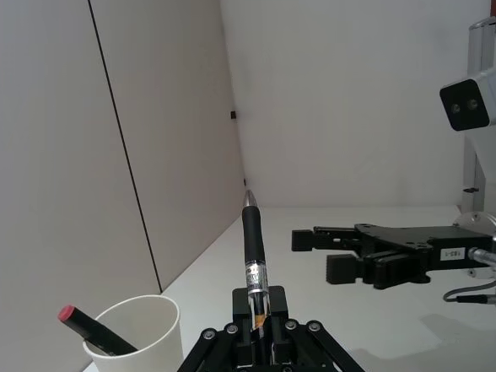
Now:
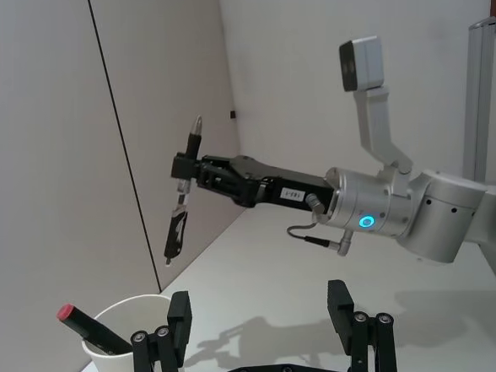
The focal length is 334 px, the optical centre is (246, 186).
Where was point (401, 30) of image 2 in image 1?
[401, 30]
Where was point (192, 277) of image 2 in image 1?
[193, 278]
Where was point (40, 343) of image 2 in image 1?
[41, 344]
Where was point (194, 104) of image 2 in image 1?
[194, 103]
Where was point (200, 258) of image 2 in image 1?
[200, 258]
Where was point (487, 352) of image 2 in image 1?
[490, 351]
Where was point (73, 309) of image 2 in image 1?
[74, 309]
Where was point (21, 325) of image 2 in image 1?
[21, 325]
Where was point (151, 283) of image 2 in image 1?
[152, 283]
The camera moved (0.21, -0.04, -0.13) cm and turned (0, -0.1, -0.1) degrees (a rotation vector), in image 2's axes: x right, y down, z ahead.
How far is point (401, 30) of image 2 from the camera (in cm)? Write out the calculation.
Match in image 1: (401, 30)
Lens distortion: small
Corrected for the turn = (401, 30) rotated by (0, 0.1, 0.1) degrees = (402, 30)
Disparity in x = 402 - 401 = 1 px, too small to triangulate
Depth ≈ 65.7 cm
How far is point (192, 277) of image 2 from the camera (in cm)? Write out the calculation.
Match in image 1: (193, 278)
Lens distortion: small
Corrected for the turn = (193, 278) rotated by (0, 0.1, 0.1) degrees = (193, 278)
Disparity in x = 193 - 192 = 1 px, too small to triangulate
Depth ≈ 59.1 cm
